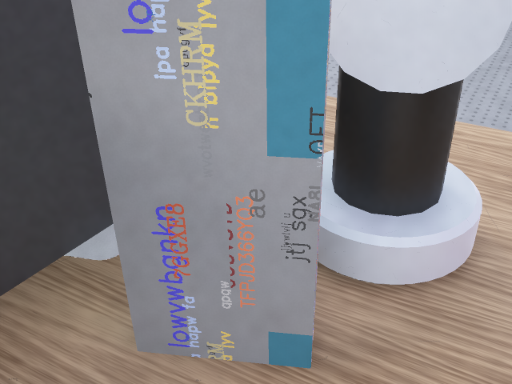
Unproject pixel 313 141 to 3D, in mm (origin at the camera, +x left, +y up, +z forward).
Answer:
(-21, 19, 216)

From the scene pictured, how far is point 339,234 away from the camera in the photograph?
325mm

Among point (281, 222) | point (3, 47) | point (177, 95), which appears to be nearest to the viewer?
point (177, 95)

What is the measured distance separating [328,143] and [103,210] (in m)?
0.198

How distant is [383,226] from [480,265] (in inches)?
2.86

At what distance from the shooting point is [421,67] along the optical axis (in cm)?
26.9

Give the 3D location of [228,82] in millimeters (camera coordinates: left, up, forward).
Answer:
(10, 40, 207)

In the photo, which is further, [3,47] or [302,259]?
[3,47]

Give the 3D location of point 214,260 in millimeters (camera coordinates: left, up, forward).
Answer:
(19, -30, 255)

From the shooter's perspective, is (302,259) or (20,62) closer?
(302,259)

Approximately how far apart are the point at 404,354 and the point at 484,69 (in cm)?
227.7

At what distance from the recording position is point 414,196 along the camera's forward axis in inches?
12.90

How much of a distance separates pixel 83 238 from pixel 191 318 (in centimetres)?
12.9

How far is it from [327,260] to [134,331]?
0.120m

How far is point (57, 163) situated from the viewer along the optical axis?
1.102 ft

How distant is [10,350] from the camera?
0.979 feet

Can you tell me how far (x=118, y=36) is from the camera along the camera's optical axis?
204mm

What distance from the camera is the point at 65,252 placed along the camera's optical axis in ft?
1.191

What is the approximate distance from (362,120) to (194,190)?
0.388 feet

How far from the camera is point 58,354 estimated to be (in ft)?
0.971

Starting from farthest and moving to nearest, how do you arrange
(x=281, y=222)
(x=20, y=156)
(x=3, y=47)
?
(x=20, y=156) > (x=3, y=47) > (x=281, y=222)

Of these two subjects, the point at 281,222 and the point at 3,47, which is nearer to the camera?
the point at 281,222

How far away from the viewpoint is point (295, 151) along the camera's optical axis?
219 millimetres
